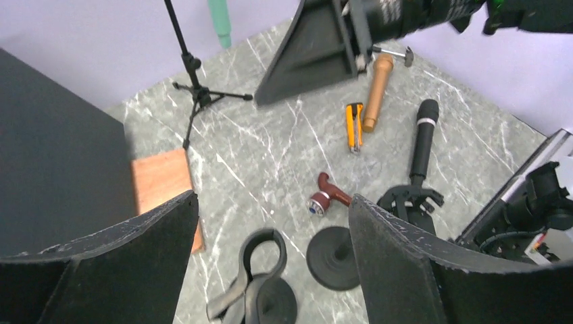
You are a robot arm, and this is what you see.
est. distance pixel (300, 257) to pixel (59, 21) (cm) = 60
pixel (300, 257) camera range (cm) = 51
camera depth of pixel (494, 229) (cm) = 53
real distance pixel (300, 242) to pixel (257, 178) (cm) = 15
line length pixel (494, 229) to pixel (386, 32) (cm) = 48
depth at pixel (300, 242) (cm) = 52
